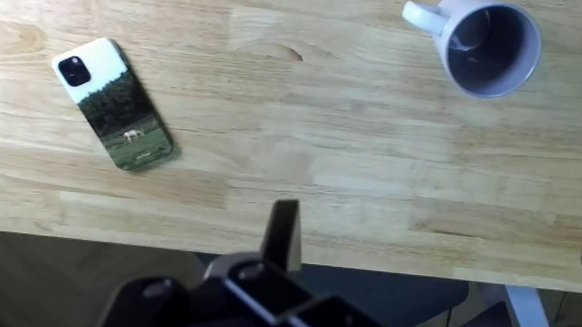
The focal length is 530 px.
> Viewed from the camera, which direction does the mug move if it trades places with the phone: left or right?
left
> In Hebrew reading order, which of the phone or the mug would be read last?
the phone
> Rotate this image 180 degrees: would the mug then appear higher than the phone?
no
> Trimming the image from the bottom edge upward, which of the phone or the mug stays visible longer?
the mug
